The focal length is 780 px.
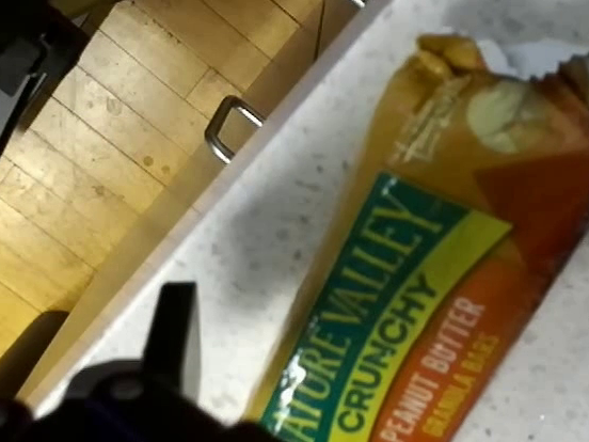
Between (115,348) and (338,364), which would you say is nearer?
(338,364)

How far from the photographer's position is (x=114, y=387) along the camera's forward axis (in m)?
0.109

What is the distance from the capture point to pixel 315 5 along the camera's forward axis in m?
1.003

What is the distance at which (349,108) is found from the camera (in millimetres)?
157

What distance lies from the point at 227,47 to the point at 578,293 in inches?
35.68

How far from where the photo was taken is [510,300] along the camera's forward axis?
14.1cm

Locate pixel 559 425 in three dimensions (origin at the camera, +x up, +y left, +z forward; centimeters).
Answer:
(-4.7, -6.1, 18.2)

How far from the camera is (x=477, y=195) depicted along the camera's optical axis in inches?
5.31

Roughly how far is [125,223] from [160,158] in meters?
0.116

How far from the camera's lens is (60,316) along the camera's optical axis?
1.160m

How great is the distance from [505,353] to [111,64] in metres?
0.970

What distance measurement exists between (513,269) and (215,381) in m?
0.077

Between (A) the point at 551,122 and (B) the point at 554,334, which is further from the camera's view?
(B) the point at 554,334

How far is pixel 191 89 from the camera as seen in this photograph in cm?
105.2

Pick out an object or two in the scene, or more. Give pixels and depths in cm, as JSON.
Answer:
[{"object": "wrapper", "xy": [489, 164], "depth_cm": 13.3}]

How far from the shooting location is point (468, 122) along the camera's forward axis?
0.437 ft

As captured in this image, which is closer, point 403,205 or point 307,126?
point 403,205

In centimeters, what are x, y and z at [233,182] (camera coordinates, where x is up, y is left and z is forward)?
(0.8, 1.3, 16.5)
